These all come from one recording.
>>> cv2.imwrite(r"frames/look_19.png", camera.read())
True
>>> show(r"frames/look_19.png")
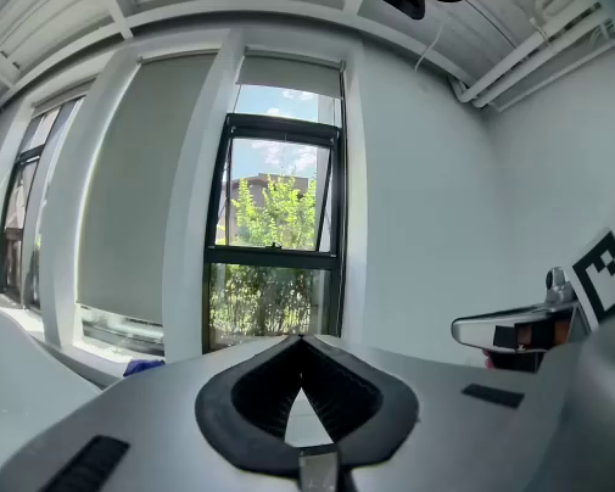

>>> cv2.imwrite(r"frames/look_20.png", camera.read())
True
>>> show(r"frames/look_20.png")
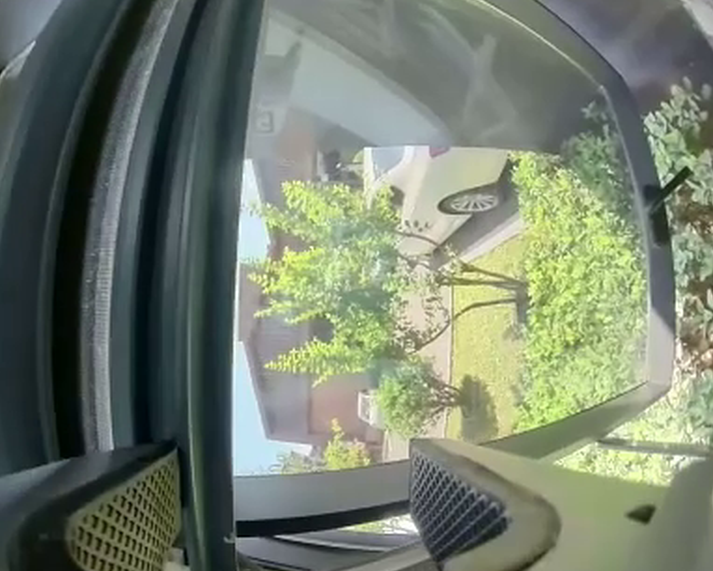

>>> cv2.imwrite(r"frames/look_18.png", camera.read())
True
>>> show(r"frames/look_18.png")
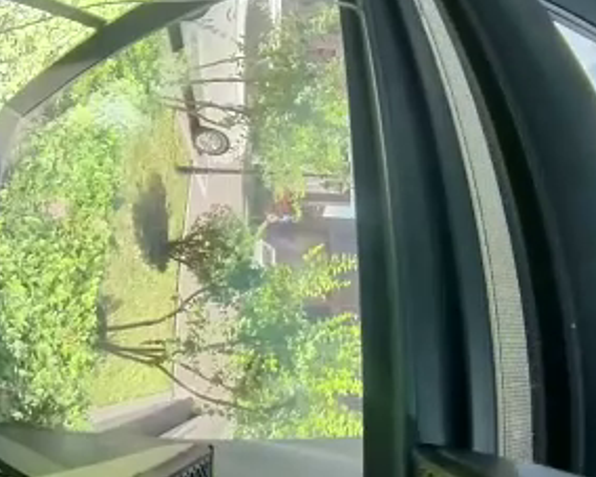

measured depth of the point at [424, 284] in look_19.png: 85.8 cm
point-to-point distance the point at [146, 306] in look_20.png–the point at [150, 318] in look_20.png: 0.4 cm
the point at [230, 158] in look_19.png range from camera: 109.2 cm
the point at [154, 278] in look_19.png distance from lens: 74.2 cm
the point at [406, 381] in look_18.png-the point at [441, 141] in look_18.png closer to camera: the point at [406, 381] in look_18.png
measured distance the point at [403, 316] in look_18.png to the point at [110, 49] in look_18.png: 65.6 cm
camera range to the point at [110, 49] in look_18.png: 49.7 cm
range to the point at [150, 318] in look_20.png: 7.0 cm
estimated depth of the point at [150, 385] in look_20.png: 6.8 cm
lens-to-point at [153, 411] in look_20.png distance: 6.7 cm
